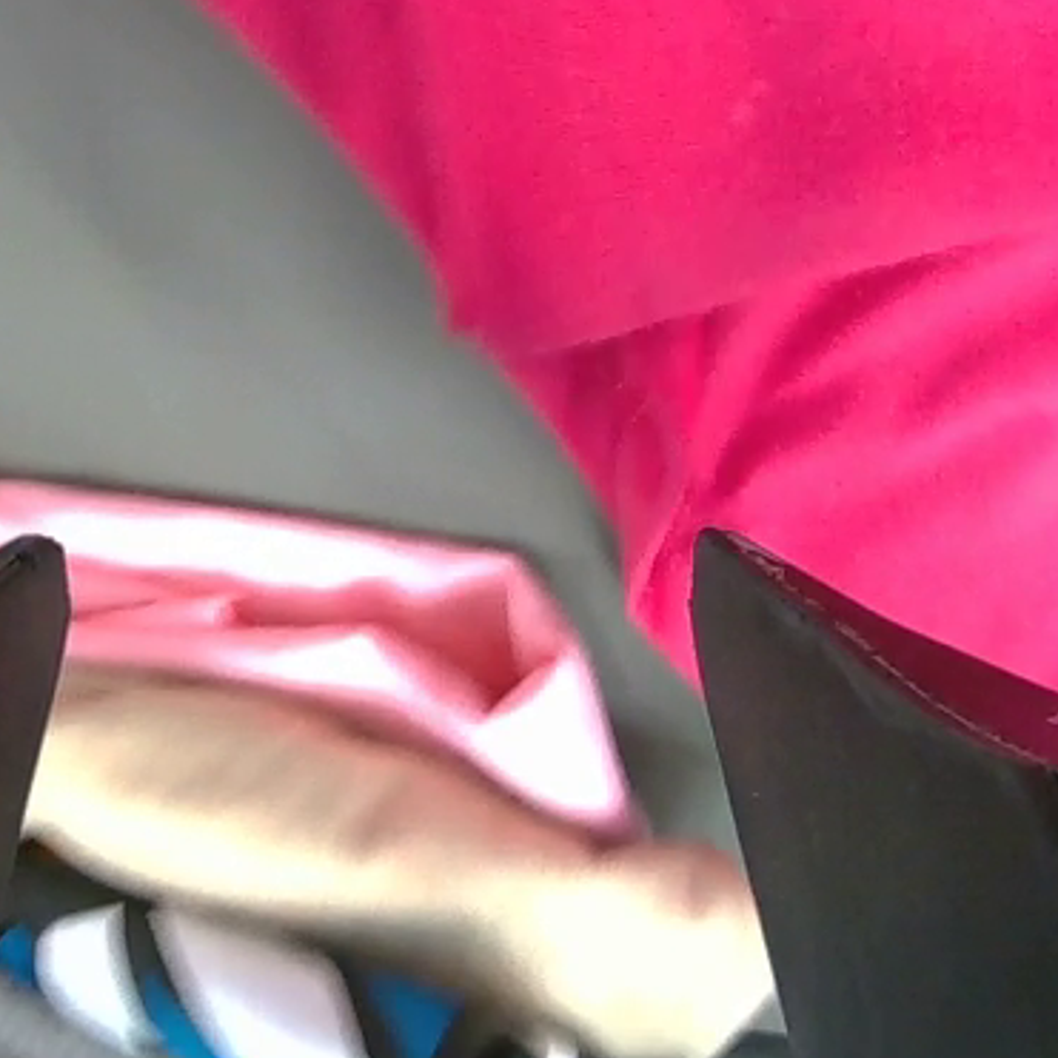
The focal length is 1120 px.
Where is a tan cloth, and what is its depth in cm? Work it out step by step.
Position in the image: (221, 799)
Opposite edges: (373, 952), (443, 762)
Size in pixels = √((443 - 373)² + (952 - 762)²) = 202 px
Physical size ≈ 3.7 cm
Depth = focal length × physical size / size in pixels = 1120 × 3.7 / 202 = 20.5 cm
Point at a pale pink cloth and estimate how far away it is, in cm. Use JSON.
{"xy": [437, 643], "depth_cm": 21.0}
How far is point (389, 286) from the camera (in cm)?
17.0
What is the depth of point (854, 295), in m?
0.141
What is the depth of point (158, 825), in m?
0.211
